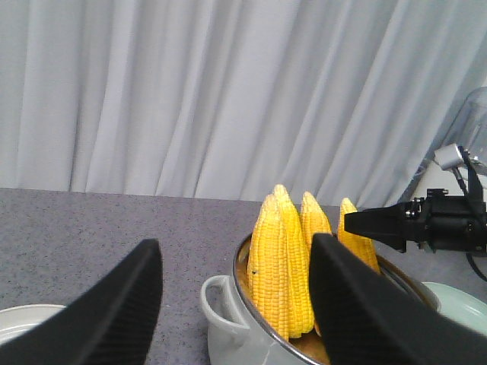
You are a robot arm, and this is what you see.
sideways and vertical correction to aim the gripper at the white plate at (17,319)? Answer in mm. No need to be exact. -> 236 mm to the left and 240 mm down
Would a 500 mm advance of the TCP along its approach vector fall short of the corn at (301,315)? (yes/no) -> No
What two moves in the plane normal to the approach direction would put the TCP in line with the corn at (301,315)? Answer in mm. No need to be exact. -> 81 mm to the right and 246 mm down
